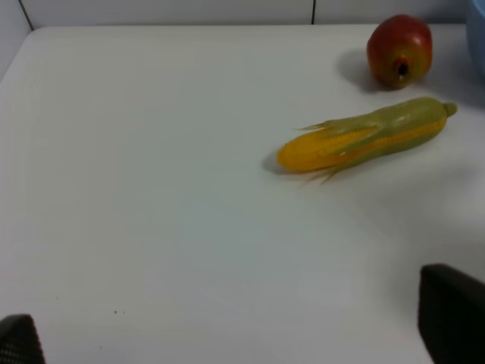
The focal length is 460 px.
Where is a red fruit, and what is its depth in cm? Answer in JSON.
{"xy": [399, 45], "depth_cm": 46.7}
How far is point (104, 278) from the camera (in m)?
0.37
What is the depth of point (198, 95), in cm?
51.8
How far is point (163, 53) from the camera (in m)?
0.57
